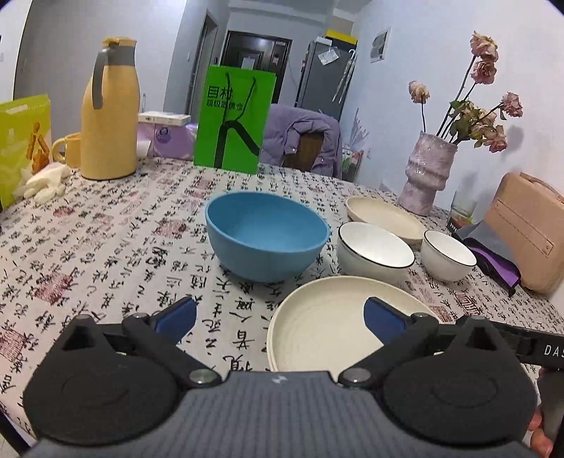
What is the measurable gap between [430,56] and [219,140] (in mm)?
1486

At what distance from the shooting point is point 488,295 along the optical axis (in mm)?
398

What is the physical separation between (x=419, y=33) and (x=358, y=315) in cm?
199.1

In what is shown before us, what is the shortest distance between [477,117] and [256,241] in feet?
2.412

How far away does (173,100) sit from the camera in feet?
8.732

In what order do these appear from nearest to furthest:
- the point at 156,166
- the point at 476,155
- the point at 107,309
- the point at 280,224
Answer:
1. the point at 107,309
2. the point at 280,224
3. the point at 156,166
4. the point at 476,155

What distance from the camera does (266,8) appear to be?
3.346 meters

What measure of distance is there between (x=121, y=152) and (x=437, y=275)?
67.6 cm

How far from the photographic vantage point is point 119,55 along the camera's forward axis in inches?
14.76

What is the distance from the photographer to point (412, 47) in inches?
53.50

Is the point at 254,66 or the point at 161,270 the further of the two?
the point at 254,66

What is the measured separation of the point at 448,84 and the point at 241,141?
121.1 centimetres

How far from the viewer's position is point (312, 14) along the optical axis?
11.091 feet

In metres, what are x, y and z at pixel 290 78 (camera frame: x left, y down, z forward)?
(-0.188, -2.880, 4.238)

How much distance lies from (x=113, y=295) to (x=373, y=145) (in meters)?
2.107

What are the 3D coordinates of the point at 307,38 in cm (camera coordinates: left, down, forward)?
(-48.9, -357.9, 383.0)

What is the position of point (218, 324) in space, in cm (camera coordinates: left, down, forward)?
(6.2, 9.0, 25.0)

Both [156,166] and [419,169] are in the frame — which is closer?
[156,166]

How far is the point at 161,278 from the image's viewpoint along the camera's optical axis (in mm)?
284

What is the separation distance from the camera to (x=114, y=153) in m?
0.467

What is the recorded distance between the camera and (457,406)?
1.58 inches

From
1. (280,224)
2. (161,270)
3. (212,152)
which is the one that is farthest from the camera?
(212,152)

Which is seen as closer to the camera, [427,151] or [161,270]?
[161,270]
